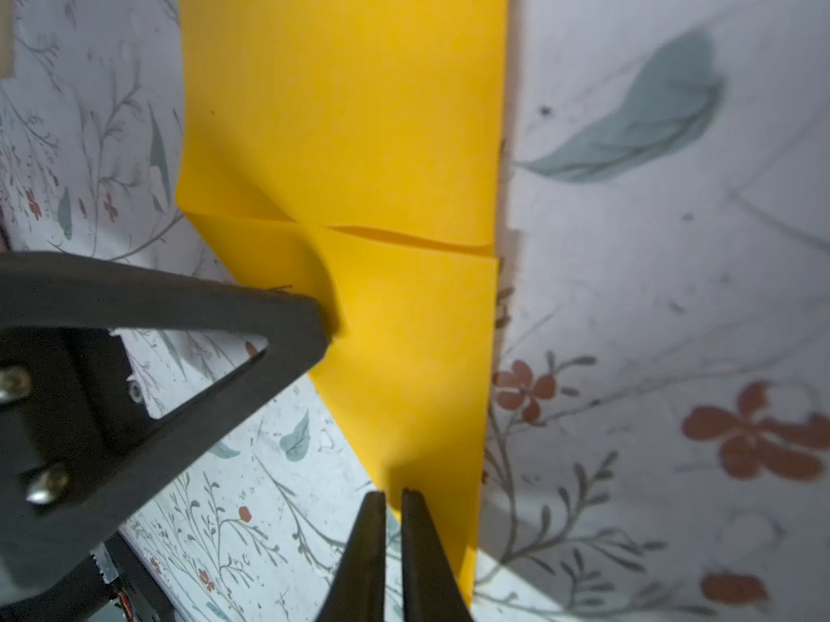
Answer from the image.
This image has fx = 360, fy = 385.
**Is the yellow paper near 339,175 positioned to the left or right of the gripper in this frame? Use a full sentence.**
The yellow paper near 339,175 is positioned to the gripper's left.

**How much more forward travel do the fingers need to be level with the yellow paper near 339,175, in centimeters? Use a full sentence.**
Measured along the approach axis, the fingertips are short of the yellow paper near 339,175 by 2.7 cm.

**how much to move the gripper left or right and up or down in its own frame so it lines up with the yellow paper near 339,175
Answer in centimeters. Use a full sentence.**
To center the yellow paper near 339,175 on the tool axis, the gripper moves 1.2 cm left and 7.6 cm up.

